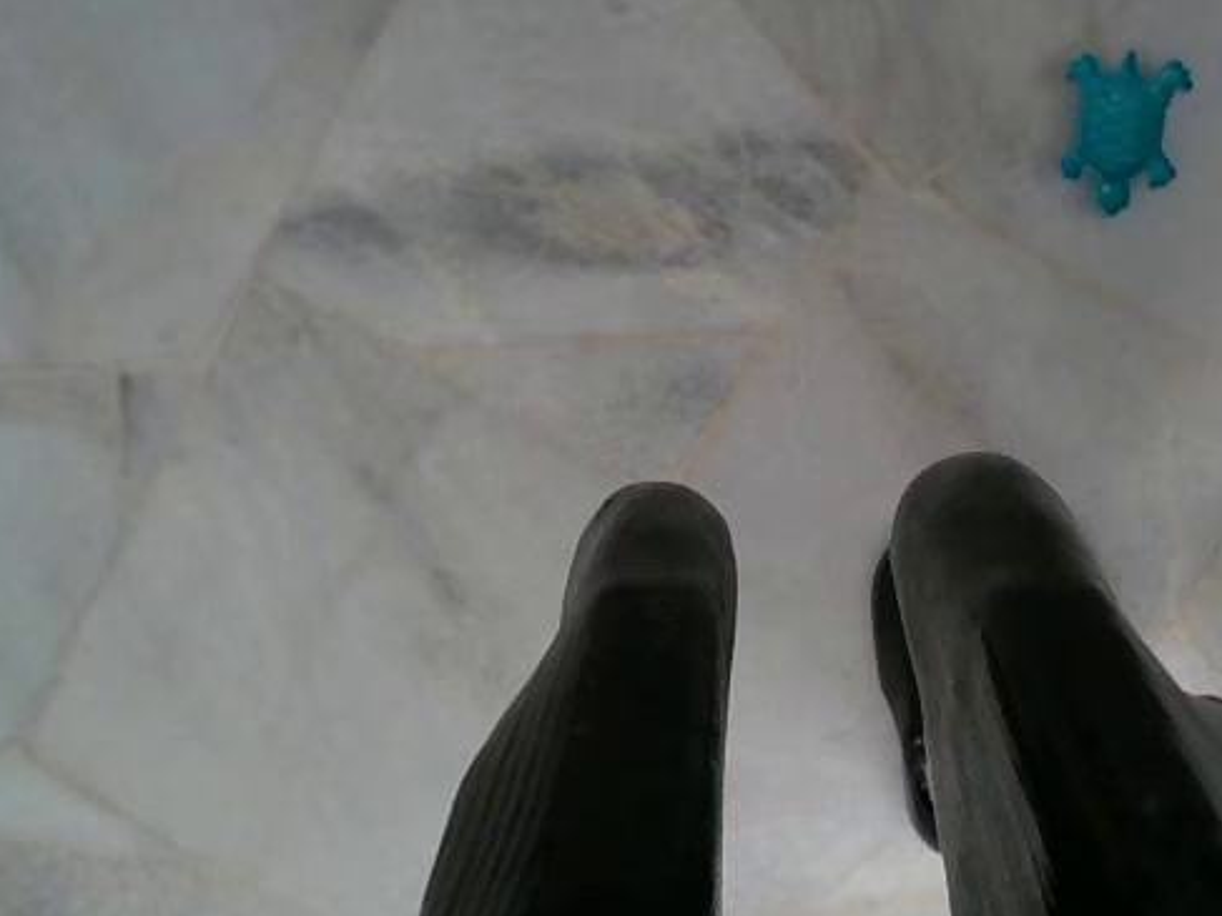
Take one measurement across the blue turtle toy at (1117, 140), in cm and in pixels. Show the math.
Actual size ~ 9.0 cm
Endpoints: (1104, 211), (1135, 53)
Size in the image = sqrt((1135 - 1104)**2 + (211 - 53)**2) = 161 px
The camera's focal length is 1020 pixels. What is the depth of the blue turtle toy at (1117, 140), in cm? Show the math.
Distance = focal length * actual size / size in the image = 1020 * 9.0 / 161 = 57.0 cm
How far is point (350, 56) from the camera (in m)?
0.649
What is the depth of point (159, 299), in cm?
67.2
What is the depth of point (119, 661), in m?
0.689
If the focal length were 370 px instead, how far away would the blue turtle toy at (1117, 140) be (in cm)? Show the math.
Distance = focal length * actual size / size in the image = 370 * 9.0 / 161 = 20.7 cm
